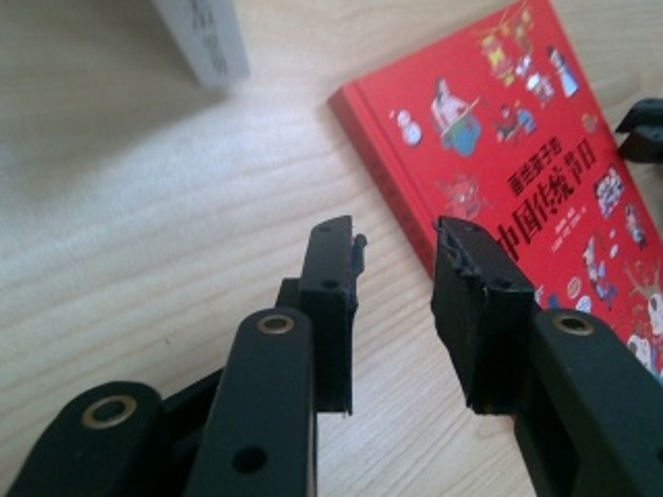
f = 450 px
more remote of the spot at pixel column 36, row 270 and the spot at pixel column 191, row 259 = the spot at pixel column 191, row 259
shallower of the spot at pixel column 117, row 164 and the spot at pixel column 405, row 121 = the spot at pixel column 117, row 164
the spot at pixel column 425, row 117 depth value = 181 millimeters
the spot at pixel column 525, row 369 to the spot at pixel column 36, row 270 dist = 115 millimeters
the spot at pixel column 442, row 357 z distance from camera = 180 millimeters
